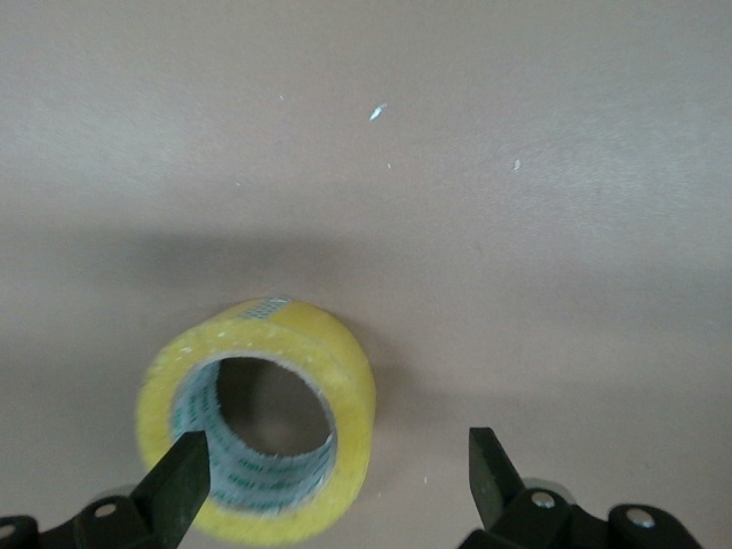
Query: distance from camera to pixel 166,259? [mm]
Result: 229
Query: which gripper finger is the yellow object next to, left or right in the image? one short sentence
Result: The yellow object is next to the left gripper finger.
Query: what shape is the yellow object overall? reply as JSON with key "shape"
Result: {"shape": "ring"}
Query: What distance is pixel 448,89 from the camera at? [mm]
Result: 203
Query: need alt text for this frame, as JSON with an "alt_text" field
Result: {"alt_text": "A roll of yellow tape on a plain greyish surface, with two black gripper fingers at the bottom of the view."}
Query: Estimate depth: pixel 487,484. [mm]
Result: 124
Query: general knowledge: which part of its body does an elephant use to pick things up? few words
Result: its trunk
Query: Compute the norm of the vector from pixel 400,41 to the tape at 257,418. [mm]
Result: 204
